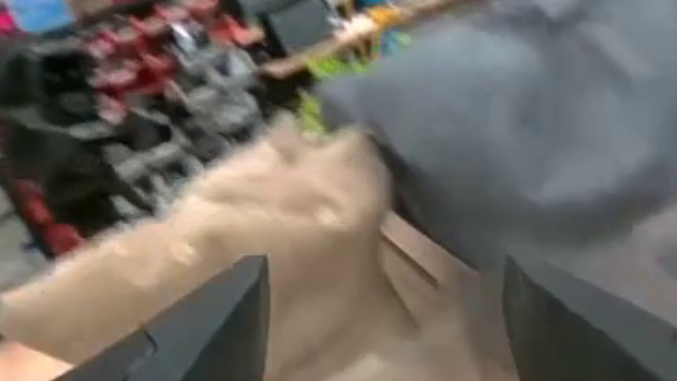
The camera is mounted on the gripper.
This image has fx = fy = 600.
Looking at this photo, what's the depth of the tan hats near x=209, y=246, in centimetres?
24.8 cm.
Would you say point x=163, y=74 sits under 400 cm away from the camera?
Yes.
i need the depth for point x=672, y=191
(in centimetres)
24.9 cm.
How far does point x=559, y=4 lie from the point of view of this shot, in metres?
0.295 m.
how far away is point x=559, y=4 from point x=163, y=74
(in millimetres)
2194 mm.
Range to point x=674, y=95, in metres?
0.250 m.
